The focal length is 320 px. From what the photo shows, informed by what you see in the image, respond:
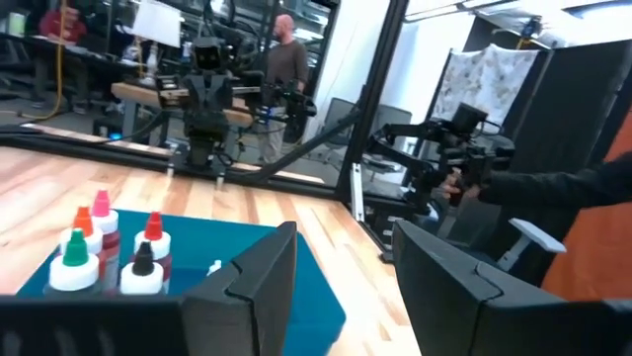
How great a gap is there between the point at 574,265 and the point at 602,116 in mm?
847

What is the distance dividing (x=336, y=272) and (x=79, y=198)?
16.63 inches

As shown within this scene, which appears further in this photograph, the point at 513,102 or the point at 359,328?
the point at 513,102

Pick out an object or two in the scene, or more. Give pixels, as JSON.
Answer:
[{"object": "person", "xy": [287, 59]}]

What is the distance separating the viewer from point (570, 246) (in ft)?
5.23

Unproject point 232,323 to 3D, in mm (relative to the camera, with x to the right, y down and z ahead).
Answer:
(-13, 22, 50)

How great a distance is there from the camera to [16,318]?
1.37 inches

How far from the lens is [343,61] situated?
13.020ft

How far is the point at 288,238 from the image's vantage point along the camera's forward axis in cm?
9.0

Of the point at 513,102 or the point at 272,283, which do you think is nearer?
the point at 272,283

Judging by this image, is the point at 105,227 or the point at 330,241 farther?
the point at 330,241

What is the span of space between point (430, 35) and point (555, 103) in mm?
2142

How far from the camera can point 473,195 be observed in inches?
32.36

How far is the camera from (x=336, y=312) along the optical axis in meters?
0.31

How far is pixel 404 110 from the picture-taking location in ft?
11.91

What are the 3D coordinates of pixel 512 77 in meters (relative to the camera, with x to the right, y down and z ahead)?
(1.455, -0.776, 2.381)

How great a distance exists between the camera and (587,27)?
351.3cm

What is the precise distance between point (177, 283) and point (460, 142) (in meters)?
0.76
